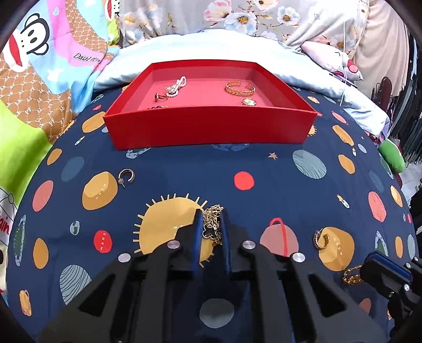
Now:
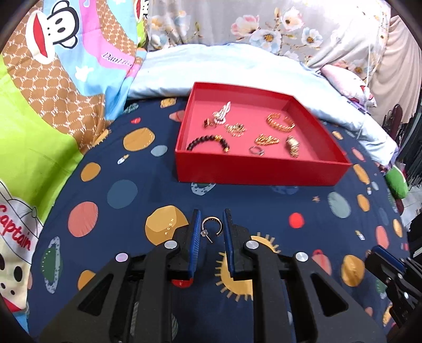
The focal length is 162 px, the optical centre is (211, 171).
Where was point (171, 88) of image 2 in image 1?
[131, 74]
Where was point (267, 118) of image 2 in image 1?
[226, 86]
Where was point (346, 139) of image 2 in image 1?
[323, 103]
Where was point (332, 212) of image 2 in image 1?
[298, 171]
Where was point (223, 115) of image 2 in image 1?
[175, 88]
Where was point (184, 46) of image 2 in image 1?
[158, 37]
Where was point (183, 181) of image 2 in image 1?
[120, 148]
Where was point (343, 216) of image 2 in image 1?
[315, 177]
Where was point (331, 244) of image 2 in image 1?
[298, 210]
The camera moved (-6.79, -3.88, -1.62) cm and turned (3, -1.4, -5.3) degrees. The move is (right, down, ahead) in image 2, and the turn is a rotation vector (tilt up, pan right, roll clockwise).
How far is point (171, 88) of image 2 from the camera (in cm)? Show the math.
In image 1: (131, 74)
Lens distortion: too large to triangulate
Estimated depth ~ 32.8 cm
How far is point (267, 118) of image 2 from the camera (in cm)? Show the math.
In image 1: (226, 86)
Lens distortion: too large to triangulate
Estimated depth ~ 31.1 cm
